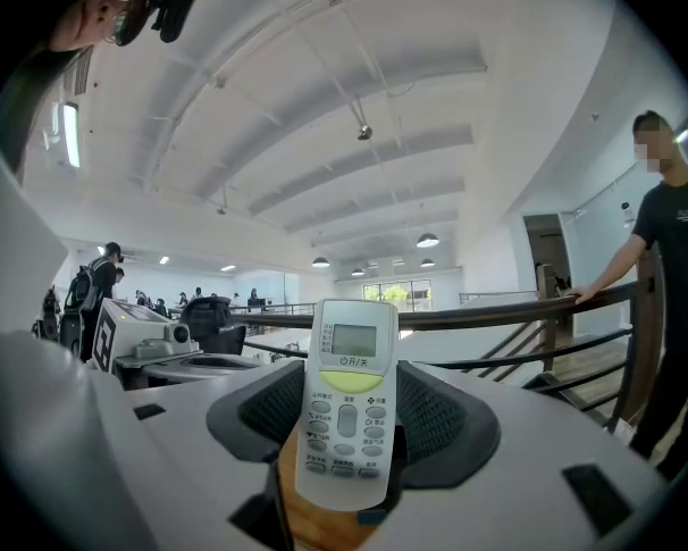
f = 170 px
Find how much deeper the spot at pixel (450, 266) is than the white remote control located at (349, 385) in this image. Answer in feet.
Approximately 17.4 ft.

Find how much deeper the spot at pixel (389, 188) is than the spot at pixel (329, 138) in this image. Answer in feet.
Approximately 3.4 ft.

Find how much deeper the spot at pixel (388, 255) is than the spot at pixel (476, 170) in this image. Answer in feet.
Approximately 12.3 ft.

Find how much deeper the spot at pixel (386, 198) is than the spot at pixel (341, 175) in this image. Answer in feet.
Approximately 2.7 ft.

